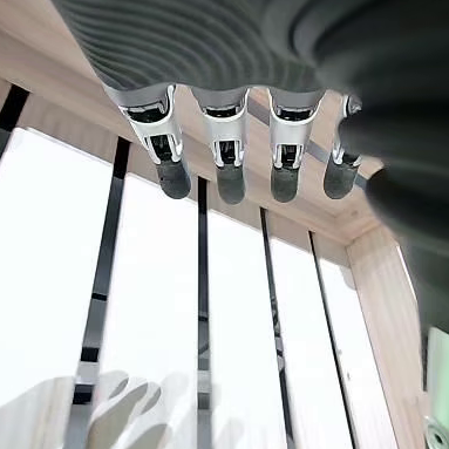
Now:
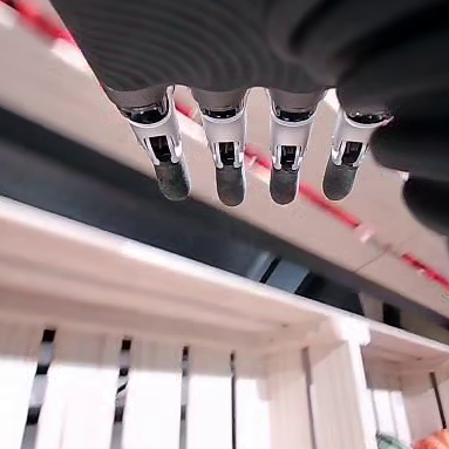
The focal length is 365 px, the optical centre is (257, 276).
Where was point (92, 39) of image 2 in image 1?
on the gripper
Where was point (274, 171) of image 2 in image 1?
on the gripper
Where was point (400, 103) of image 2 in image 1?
on the gripper
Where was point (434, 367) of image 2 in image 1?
out of view
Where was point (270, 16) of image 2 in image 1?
on the gripper
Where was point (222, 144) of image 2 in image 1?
on the gripper
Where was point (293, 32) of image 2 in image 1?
on the gripper
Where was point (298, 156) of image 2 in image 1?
on the gripper
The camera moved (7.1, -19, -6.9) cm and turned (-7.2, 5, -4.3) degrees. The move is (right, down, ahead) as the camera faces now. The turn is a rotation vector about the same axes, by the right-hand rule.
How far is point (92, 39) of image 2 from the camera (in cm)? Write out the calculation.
Match in image 1: it moves with the camera, so can't triangulate
Depth ≈ 7.2 cm
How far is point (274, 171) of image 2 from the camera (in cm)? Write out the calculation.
Match in image 1: it moves with the camera, so can't triangulate
Depth ≈ 18.0 cm
